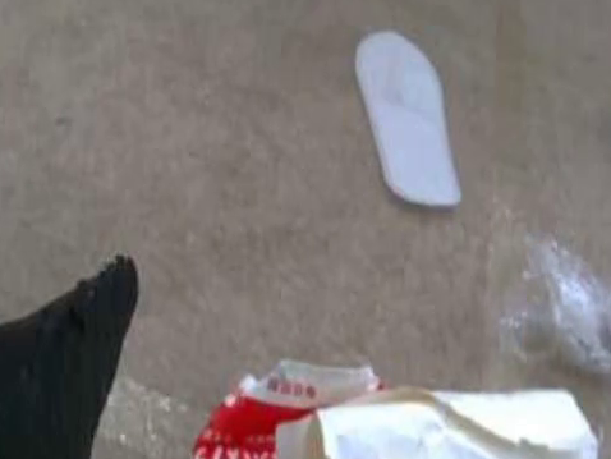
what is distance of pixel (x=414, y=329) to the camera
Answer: About 0.542 m
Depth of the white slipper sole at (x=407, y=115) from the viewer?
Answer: About 0.740 m
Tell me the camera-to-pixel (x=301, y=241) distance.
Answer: About 0.583 m
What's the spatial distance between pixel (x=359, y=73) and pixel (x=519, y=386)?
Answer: About 0.376 m
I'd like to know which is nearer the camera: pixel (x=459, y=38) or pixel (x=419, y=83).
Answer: Pixel (x=419, y=83)
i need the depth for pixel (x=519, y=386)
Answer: About 0.524 m
